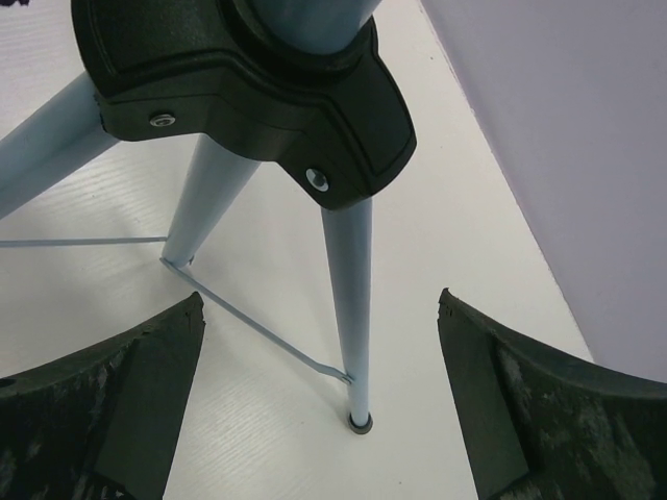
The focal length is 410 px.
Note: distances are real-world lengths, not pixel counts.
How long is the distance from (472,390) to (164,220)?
0.883 feet

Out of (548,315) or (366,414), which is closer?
(366,414)

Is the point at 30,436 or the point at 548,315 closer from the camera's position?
the point at 30,436

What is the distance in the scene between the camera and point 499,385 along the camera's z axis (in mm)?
94

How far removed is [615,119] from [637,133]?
23 mm

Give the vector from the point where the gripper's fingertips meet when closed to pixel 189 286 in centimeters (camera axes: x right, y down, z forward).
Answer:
(-10.6, 0.7, 16.2)

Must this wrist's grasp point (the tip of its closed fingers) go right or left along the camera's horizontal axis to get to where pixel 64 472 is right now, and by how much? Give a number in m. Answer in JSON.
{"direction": "left", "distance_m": 0.043}

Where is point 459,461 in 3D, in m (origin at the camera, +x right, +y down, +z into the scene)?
(0.117, 0.200, 0.386)

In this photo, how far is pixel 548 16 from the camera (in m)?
0.38

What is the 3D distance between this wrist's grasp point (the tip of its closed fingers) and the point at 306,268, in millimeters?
207

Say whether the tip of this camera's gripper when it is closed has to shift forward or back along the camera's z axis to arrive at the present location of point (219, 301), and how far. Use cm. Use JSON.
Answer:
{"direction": "forward", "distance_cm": 16.8}

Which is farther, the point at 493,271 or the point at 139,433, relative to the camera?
the point at 493,271

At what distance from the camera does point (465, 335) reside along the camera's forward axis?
0.12m

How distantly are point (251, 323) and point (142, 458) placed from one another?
225 millimetres

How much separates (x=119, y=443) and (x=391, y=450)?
1.031 ft

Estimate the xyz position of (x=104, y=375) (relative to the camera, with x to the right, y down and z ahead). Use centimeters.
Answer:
(-4.9, 2.6, 8.5)

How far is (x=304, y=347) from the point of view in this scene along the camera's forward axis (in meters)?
0.34

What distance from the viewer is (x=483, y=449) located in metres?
0.11

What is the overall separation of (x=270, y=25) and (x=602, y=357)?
21.65 inches

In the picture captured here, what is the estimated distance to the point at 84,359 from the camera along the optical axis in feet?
0.29

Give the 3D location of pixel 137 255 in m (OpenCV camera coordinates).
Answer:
(-0.147, 0.003, 0.300)

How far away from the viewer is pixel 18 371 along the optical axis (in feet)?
0.85

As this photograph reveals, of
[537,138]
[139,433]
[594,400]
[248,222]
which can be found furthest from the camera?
[537,138]

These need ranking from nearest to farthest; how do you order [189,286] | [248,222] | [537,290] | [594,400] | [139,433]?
[594,400]
[139,433]
[189,286]
[248,222]
[537,290]

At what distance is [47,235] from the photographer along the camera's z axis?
0.28 metres

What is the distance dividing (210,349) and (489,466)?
0.25 metres

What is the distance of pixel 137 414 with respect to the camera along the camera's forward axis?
99 mm
